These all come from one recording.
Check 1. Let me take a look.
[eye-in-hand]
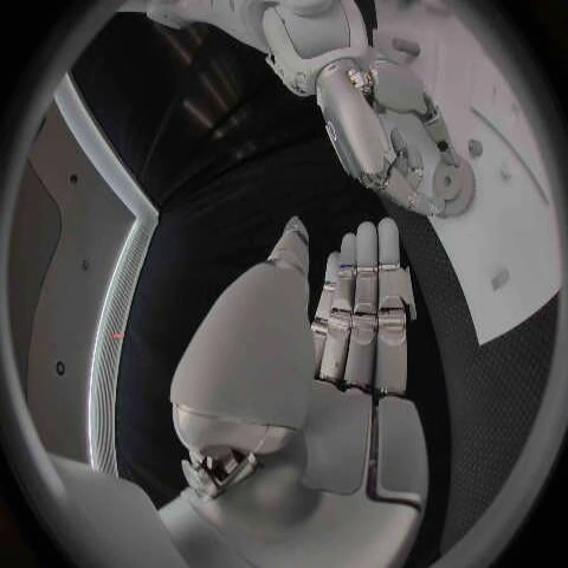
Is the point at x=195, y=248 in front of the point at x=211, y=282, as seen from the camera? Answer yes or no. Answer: No
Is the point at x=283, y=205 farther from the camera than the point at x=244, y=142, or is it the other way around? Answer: The point at x=244, y=142
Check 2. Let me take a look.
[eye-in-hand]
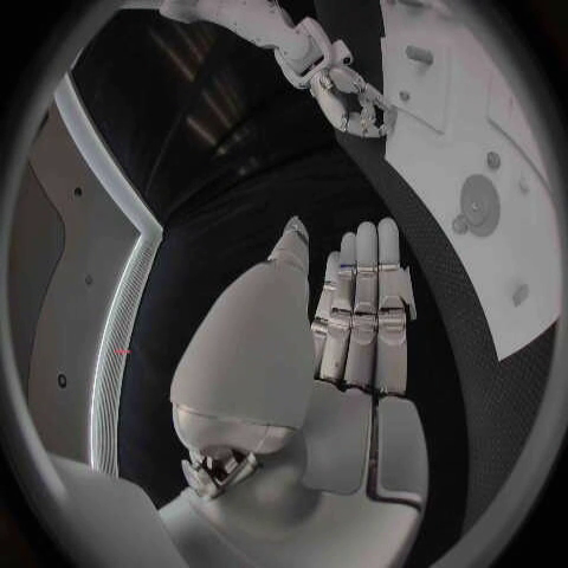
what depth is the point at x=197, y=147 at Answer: About 1088 mm
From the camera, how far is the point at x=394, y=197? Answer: About 323 mm
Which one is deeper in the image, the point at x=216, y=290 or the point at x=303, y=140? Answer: The point at x=303, y=140
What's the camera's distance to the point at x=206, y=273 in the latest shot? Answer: About 1024 mm
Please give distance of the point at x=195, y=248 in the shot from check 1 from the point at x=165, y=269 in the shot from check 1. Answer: About 327 mm
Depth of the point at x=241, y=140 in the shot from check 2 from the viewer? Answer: About 1154 mm
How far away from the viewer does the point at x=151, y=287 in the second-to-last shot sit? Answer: About 1040 mm
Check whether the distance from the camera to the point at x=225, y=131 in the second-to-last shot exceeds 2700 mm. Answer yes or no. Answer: No
